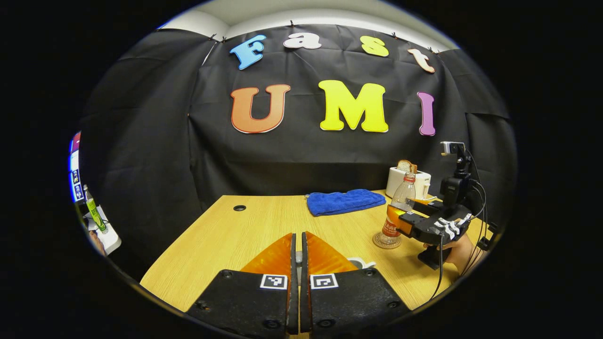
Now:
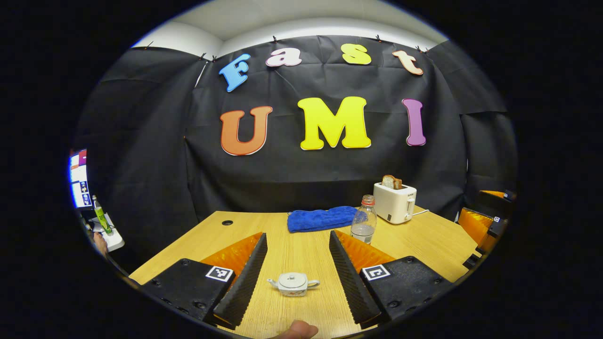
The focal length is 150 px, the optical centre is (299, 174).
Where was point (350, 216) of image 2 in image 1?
[369, 199]
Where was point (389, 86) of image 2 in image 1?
[405, 79]
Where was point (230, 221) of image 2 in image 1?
[242, 206]
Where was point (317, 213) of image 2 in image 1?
[337, 196]
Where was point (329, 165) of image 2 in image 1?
[347, 146]
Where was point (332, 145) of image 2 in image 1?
[352, 127]
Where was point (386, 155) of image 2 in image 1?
[400, 141]
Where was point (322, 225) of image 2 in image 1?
[346, 207]
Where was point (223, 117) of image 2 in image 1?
[234, 94]
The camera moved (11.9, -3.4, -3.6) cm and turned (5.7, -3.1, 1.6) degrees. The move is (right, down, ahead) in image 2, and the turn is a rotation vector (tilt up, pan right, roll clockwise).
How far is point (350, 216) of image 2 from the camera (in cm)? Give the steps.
Same point in image 1: (369, 199)
Lens distortion: too large to triangulate
Depth: about 57.8 cm
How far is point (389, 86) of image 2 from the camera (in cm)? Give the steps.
Same point in image 1: (405, 79)
Lens distortion: too large to triangulate
Depth: about 62.7 cm
